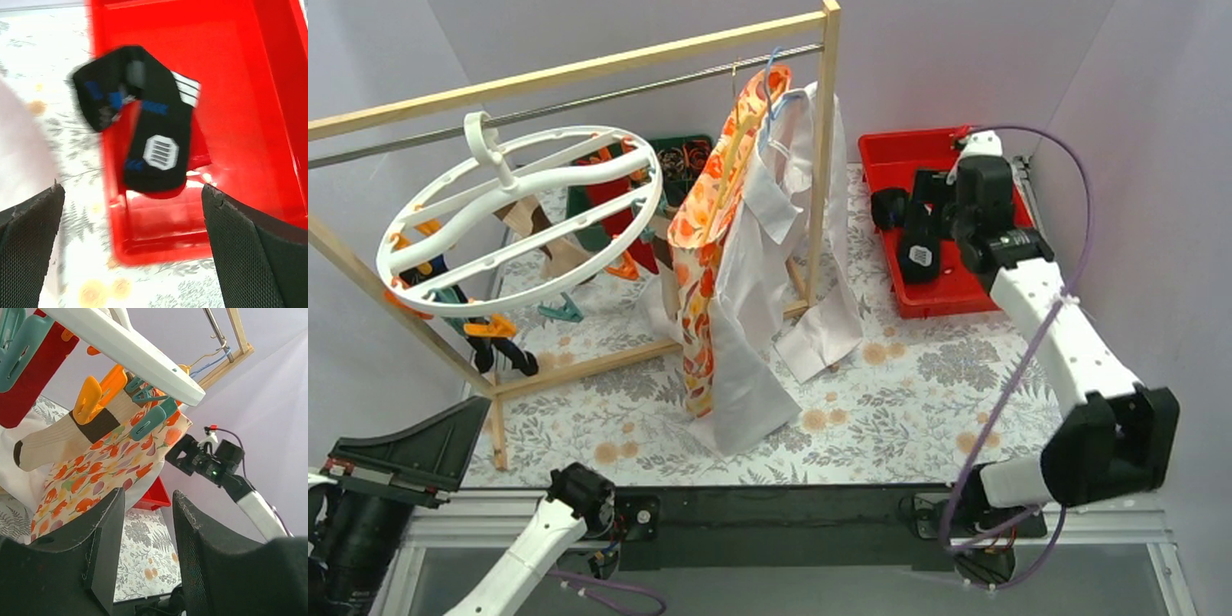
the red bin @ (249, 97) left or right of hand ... right
